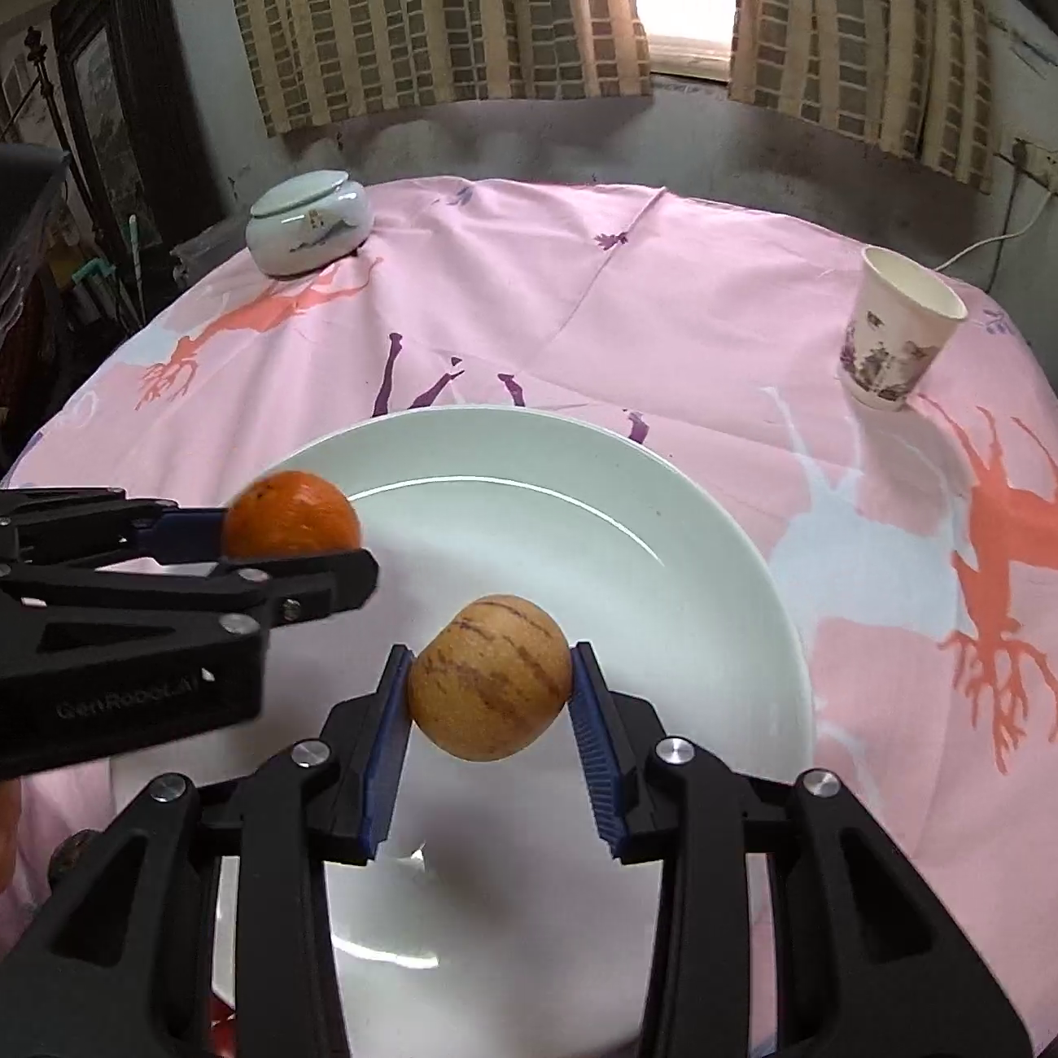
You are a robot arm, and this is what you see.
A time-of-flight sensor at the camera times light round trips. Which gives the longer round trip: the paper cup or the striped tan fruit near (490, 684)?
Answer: the paper cup
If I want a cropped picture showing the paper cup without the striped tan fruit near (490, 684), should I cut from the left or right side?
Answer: left
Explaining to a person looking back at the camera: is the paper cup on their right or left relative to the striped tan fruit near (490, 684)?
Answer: left
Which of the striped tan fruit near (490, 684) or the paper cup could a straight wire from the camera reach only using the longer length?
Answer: the paper cup
